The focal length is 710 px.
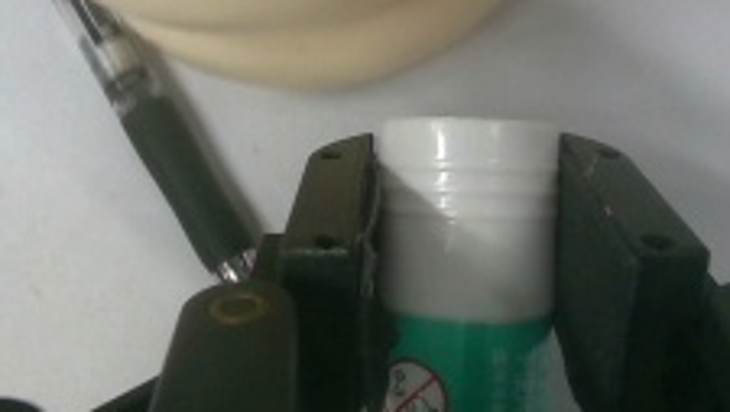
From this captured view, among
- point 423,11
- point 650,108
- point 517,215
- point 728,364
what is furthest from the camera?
point 650,108

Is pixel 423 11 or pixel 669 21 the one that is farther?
pixel 669 21

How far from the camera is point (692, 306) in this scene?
0.236ft

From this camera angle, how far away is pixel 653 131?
138 mm

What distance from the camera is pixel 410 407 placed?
0.089m

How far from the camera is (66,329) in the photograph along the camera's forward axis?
0.156 meters

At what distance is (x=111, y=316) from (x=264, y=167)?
4.6 centimetres

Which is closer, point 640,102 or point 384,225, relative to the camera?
point 384,225

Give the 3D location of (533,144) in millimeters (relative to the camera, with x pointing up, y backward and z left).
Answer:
(8, -91, -22)

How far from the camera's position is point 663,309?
0.072 metres

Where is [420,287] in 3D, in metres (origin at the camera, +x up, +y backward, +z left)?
(-0.010, -0.089, -0.007)

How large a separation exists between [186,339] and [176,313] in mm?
88

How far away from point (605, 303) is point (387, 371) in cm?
2.8

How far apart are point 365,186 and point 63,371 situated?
0.098 meters

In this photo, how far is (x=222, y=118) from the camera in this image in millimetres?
155

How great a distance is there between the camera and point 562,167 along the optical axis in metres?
0.093

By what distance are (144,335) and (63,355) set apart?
0.019m

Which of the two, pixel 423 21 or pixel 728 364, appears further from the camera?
pixel 423 21

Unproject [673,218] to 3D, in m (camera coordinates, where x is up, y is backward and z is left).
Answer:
(-0.001, -0.077, -0.034)

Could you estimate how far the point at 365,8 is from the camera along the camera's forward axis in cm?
10.6

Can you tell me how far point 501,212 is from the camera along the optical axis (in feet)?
0.293

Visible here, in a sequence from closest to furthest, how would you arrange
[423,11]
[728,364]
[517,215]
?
[728,364], [517,215], [423,11]
